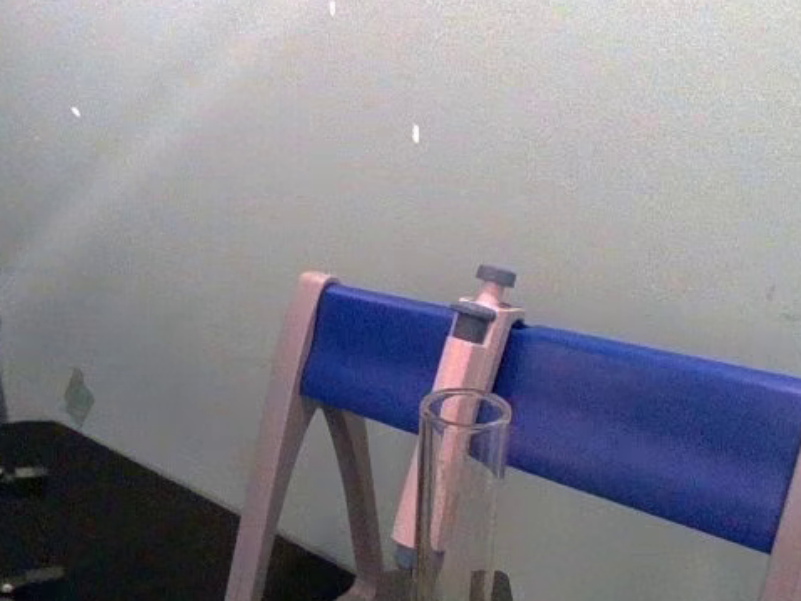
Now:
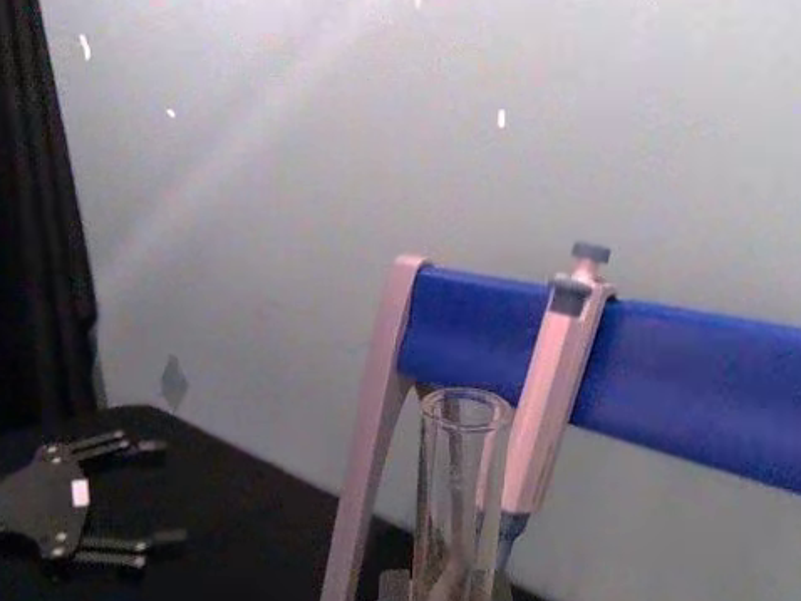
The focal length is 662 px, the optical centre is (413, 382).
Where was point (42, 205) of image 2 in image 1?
out of view
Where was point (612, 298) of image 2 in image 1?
[518, 324]
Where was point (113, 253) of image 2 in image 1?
[12, 258]
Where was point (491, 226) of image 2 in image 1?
[405, 243]
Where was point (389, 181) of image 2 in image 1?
[302, 193]
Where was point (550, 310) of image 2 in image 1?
[453, 335]
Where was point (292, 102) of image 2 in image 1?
[202, 107]
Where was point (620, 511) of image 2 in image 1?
[533, 537]
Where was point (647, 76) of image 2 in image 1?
[559, 96]
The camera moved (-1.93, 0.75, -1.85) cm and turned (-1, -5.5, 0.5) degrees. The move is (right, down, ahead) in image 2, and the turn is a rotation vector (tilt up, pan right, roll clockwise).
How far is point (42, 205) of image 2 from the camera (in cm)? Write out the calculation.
In image 1: out of view, so can't triangulate
Depth ≈ 88.5 cm
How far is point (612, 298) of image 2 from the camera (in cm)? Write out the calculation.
In image 1: (518, 324)
Lens distortion: small
Corrected for the turn = (518, 324) rotated by (1, 5.5, -0.5) degrees = (584, 310)
Disparity in x = 584 - 612 = -28 px
Pixels from centre = 584 - 413 = 171 px
Depth = (focal length · move right - pixels from centre · move ahead) / disparity = (662 · (-1.93) - 171 · (-1.85)) / (-28) = (-1277.66 - (-316.35)) / (-28) = -961.31 / (-28) = 34.3 cm
